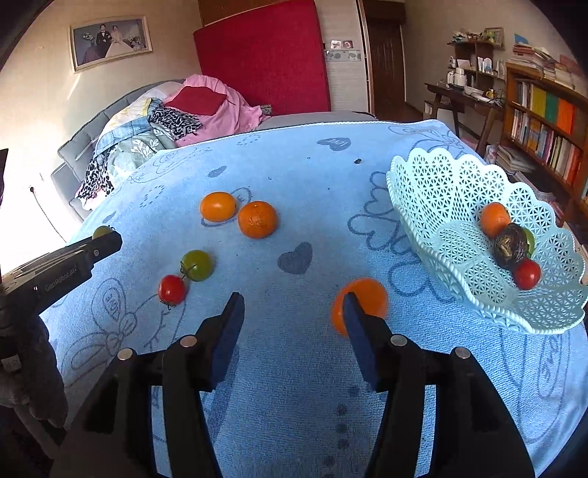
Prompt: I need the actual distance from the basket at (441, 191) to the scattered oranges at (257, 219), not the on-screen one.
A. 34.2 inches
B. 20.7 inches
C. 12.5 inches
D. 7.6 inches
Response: D

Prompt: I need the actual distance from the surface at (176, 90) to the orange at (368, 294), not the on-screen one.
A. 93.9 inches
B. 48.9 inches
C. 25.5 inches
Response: A

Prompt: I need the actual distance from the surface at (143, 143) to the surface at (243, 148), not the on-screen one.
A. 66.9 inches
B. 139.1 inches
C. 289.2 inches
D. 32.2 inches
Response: D

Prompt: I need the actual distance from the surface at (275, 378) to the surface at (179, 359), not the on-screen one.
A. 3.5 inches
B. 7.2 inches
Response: A

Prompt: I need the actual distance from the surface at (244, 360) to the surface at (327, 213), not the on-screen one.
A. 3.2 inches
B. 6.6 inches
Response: B

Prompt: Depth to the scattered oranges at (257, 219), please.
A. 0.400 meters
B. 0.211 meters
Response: B

